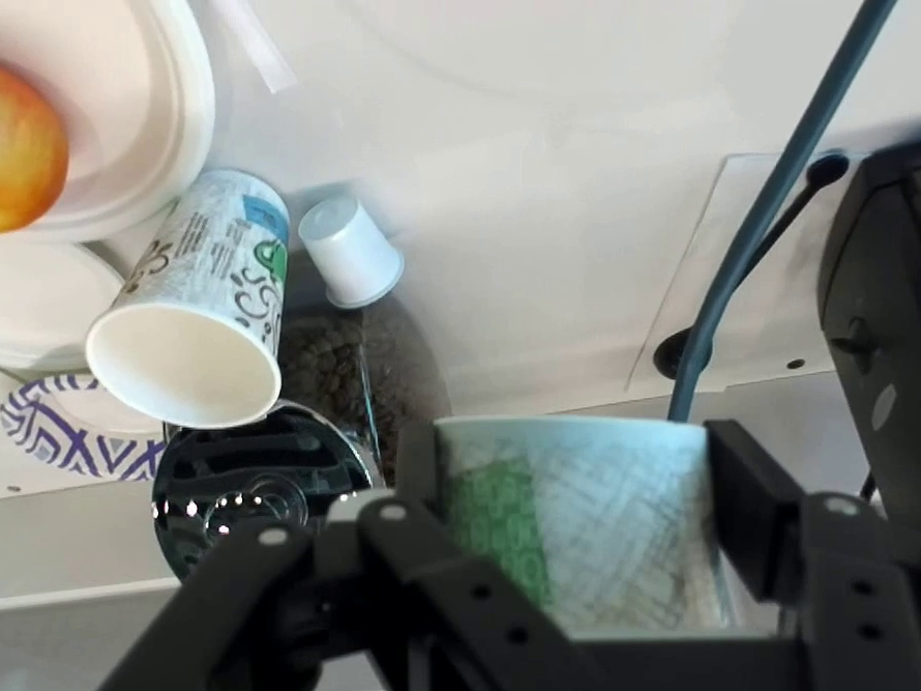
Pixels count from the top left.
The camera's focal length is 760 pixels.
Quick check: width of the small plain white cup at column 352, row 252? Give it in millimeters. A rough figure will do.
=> Approx. 42 millimetres.
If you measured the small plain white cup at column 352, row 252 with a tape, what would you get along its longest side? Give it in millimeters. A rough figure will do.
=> Approx. 62 millimetres.
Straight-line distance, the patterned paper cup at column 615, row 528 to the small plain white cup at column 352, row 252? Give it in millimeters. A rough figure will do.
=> Approx. 291 millimetres.
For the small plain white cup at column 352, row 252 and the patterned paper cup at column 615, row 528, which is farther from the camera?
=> The small plain white cup.
